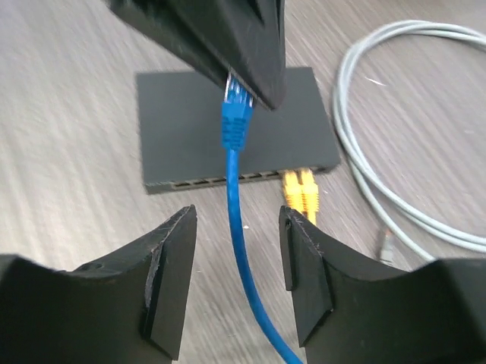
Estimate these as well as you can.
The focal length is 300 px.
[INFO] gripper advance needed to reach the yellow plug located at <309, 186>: 7.0 cm.
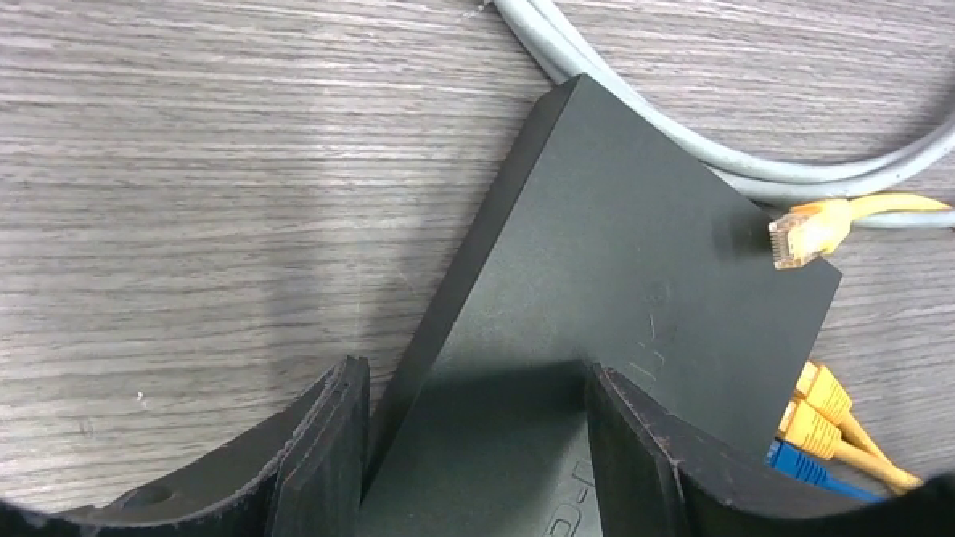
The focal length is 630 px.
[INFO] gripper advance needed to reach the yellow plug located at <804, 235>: 3.7 cm.
